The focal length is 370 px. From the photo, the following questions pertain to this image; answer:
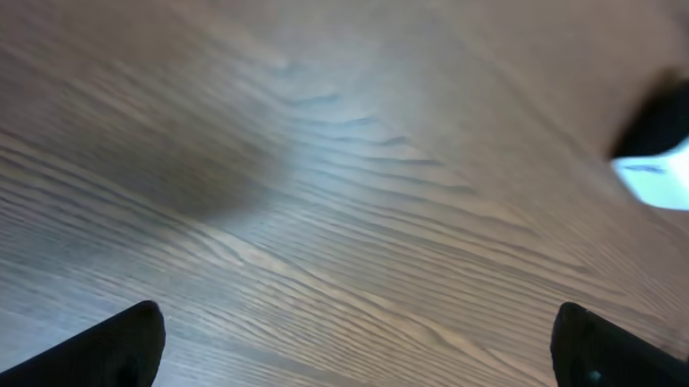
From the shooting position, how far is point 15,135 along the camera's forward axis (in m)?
0.206

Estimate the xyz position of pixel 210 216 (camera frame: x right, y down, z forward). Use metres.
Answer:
(-0.090, 0.015, 0.249)

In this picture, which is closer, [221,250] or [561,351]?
[561,351]

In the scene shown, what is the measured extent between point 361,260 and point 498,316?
16.6 cm

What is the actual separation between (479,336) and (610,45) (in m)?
0.300

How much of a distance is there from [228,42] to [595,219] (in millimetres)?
382

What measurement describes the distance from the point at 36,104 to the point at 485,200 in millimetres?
321

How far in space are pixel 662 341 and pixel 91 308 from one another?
0.625 meters

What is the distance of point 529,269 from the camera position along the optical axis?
1.170 ft

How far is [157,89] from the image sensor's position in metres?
0.223

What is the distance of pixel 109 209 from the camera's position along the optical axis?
0.228 meters

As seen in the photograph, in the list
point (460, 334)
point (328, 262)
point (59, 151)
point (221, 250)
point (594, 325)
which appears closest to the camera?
point (594, 325)

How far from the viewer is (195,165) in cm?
23.9

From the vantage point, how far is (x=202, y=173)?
0.793 feet

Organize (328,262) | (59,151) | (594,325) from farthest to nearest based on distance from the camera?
(328,262)
(59,151)
(594,325)

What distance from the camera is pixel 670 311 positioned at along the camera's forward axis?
454 millimetres

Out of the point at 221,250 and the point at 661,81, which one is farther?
the point at 661,81

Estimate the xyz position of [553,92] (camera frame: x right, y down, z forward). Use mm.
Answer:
(187, -90, 323)

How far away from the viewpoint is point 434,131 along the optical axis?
29.1cm

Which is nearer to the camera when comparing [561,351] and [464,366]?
[561,351]

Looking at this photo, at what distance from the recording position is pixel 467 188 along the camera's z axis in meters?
0.313

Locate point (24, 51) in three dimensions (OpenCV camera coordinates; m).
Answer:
(-0.172, -0.076, 0.200)

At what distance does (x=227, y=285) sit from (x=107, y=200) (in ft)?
0.308
